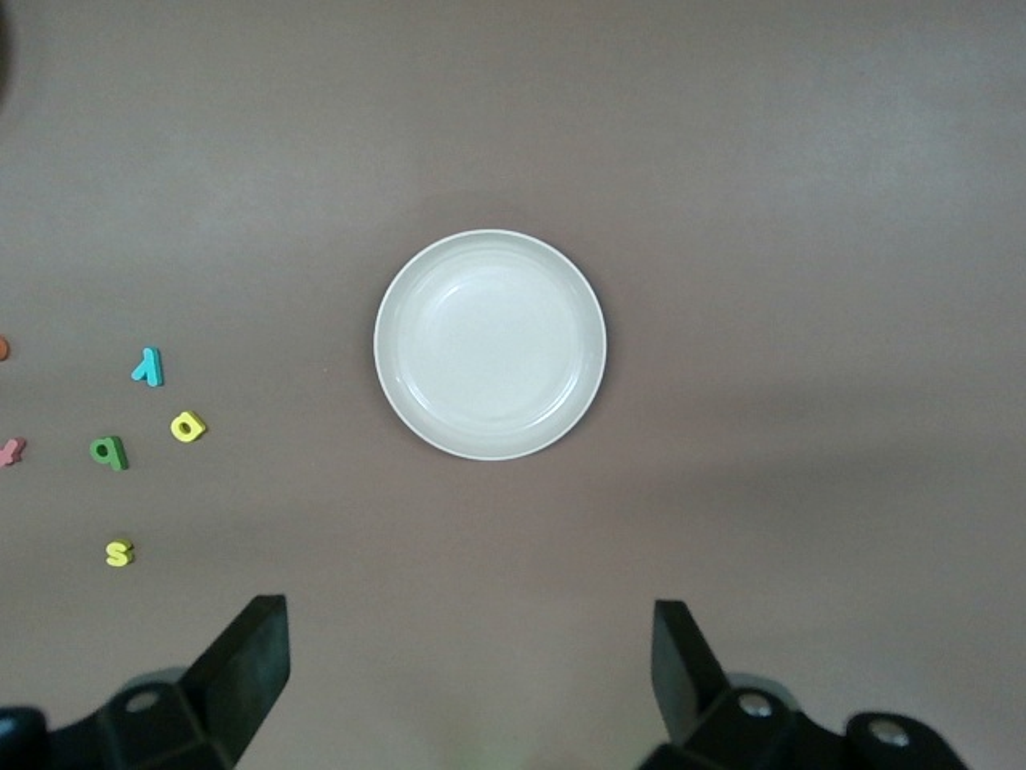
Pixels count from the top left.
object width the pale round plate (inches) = 7.8
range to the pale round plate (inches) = 21.7
